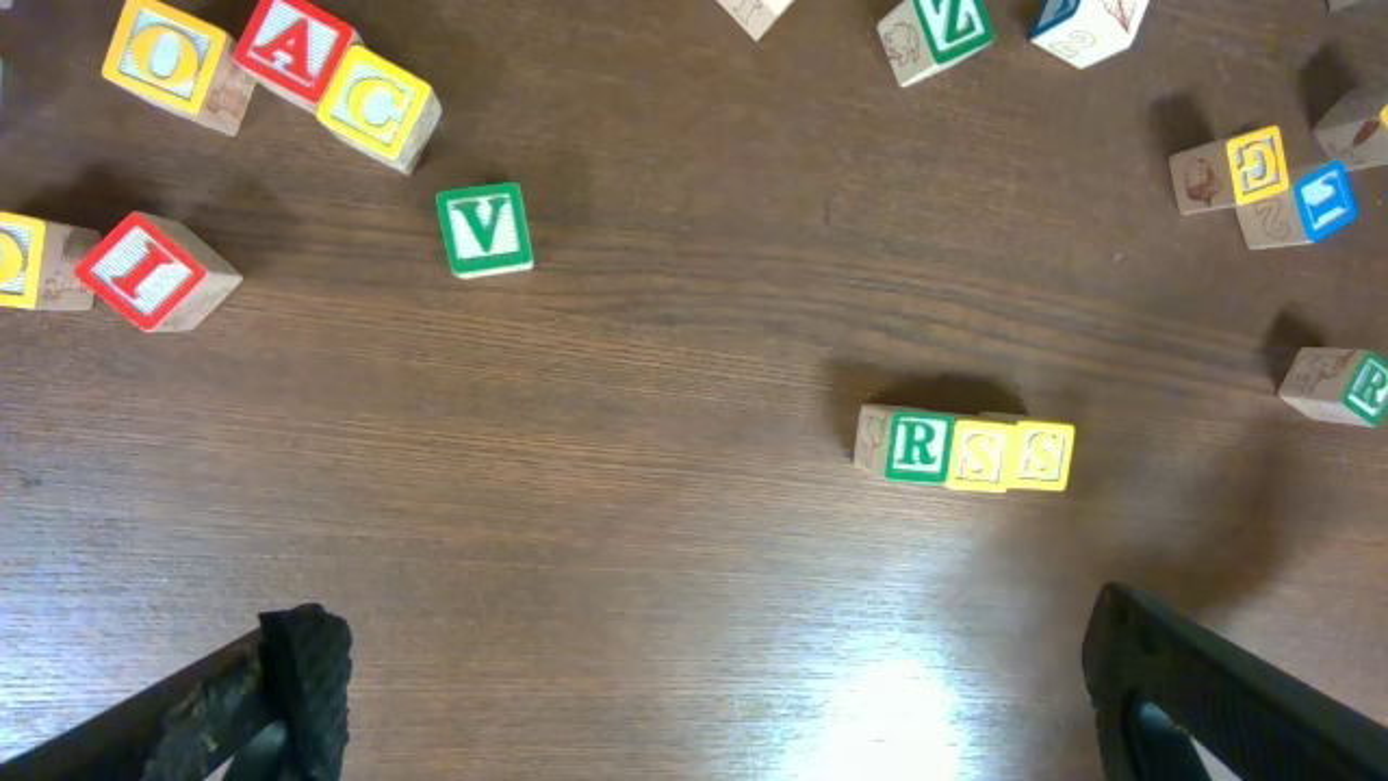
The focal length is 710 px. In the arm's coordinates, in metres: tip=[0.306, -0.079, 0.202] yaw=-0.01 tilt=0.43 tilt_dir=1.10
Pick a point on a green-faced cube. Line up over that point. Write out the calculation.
Green-faced cube: at (480, 209)
Spot straight below the gripper: (593, 434)
Offset right in the picture ≈ -0.043 m
Offset up in the picture ≈ 0.088 m
Picture right, in the arm's axes = (cos(yaw), sin(yaw)) = (cos(-0.01), sin(-0.01)) = (1.000, -0.010)
Picture up, in the arm's axes = (-sin(yaw), cos(yaw)) = (0.010, 1.000)
Move = offset right × picture right + offset up × picture up = -0.043 × (1.000, -0.010) + 0.088 × (0.010, 1.000) = (-0.042, 0.088) m
New position = tip + move = (0.306, -0.079) + (-0.042, 0.088) = (0.264, 0.009) m
Length of the move = √((-0.042)² + 0.088²) = 0.098 m
Lined up to begin with (within 0.02 m)? 0.098 ≥ 0.02, so no
